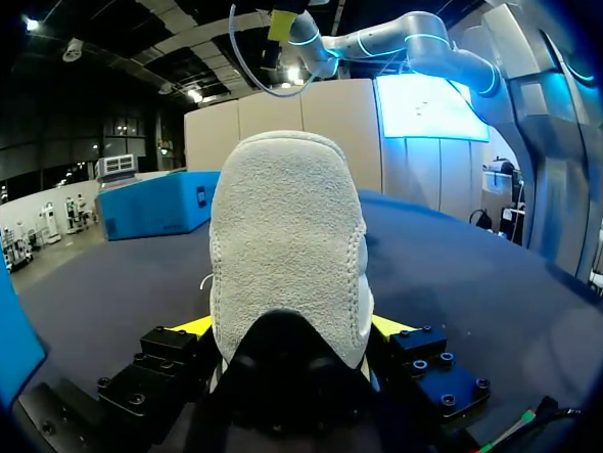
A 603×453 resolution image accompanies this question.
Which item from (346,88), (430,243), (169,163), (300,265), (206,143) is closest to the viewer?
(300,265)

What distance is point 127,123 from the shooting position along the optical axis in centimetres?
401.4

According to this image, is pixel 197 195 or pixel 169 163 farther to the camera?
pixel 169 163

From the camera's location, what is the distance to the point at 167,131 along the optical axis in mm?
5284

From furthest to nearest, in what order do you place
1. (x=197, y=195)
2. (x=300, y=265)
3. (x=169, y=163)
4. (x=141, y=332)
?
(x=169, y=163) > (x=197, y=195) > (x=141, y=332) > (x=300, y=265)

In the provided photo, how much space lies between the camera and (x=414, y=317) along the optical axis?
0.476 ft

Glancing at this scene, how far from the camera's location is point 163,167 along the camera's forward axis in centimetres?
524.6

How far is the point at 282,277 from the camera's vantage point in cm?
8.3

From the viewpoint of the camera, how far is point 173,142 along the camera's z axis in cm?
556.0

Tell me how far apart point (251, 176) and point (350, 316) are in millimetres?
71

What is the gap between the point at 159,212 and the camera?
1.416 ft

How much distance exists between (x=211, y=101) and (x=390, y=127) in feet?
19.996

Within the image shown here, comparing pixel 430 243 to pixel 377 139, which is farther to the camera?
pixel 377 139

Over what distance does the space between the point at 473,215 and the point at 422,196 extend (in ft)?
2.535

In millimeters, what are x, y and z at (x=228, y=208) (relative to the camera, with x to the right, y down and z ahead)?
(-31, -8, 88)

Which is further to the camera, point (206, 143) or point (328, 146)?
point (206, 143)

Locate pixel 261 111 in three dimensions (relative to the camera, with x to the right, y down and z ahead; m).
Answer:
(-0.455, -1.329, 2.224)

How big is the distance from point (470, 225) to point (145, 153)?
23.107ft

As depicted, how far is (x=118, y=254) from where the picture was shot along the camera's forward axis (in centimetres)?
32.9

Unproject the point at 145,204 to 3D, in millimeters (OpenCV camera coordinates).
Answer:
(-375, -59, 422)

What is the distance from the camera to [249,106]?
222.9cm

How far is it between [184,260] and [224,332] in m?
0.259

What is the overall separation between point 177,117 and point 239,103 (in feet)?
16.746
